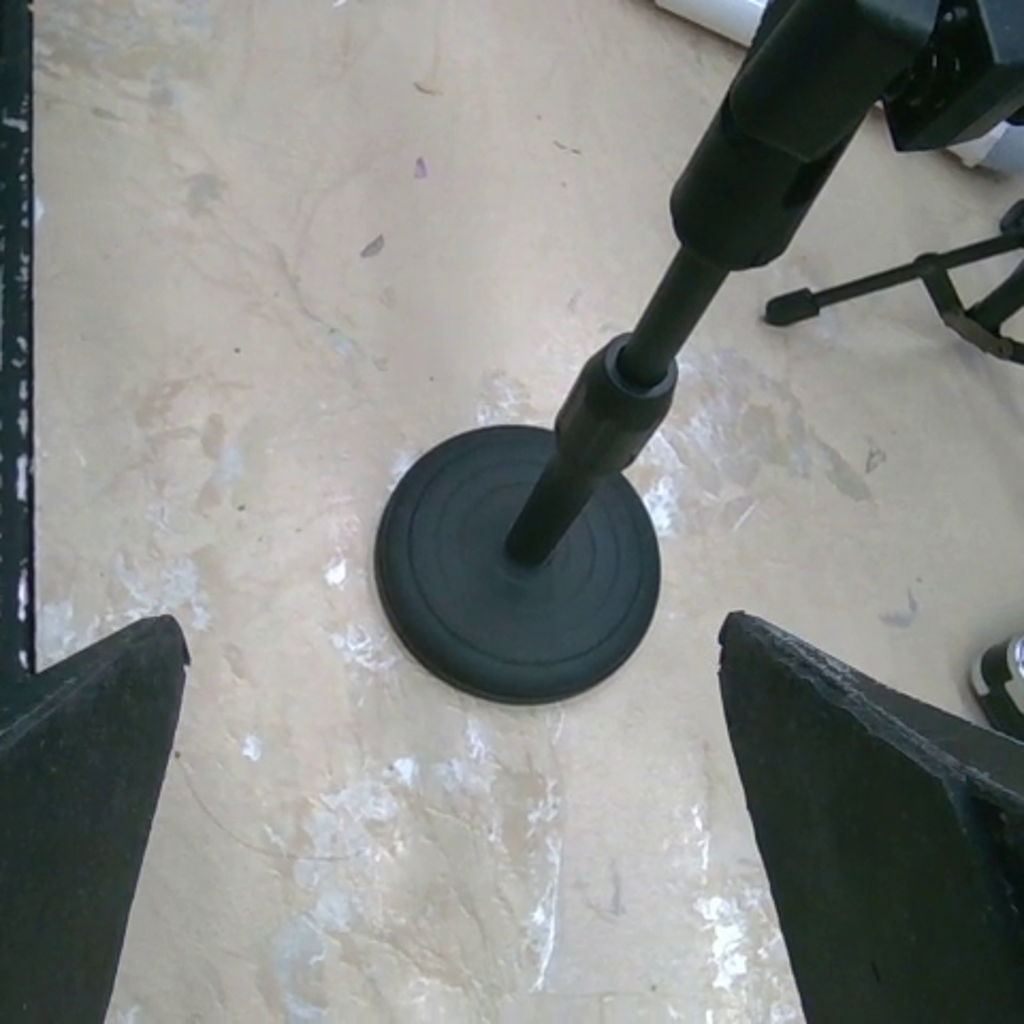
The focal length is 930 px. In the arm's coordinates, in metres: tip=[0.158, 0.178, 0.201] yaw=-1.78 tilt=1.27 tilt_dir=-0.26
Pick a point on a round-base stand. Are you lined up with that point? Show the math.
Round-base stand: at (523, 630)
Spot straight below the gripper: (366, 838)
Offset right in the picture ≈ 0.053 m
Offset up in the picture ≈ 0.072 m
Picture right, in the arm's axes = (cos(yaw), sin(yaw)) = (cos(-1.78), sin(-1.78)) = (-0.208, -0.978)
Picture up, in the arm's axes = (-sin(yaw), cos(yaw)) = (0.978, -0.208)
Move = offset right × picture right + offset up × picture up = 0.053 × (-0.208, -0.978) + 0.072 × (0.978, -0.208) = (0.059, -0.067) m
Target = tip + move = (0.158, 0.178) + (0.059, -0.067) = (0.217, 0.111) m
Distance to move = √(0.059² + (-0.067)²) = 0.089 m
Lined up (within 0.02 m)? 0.089 ≥ 0.02, so no
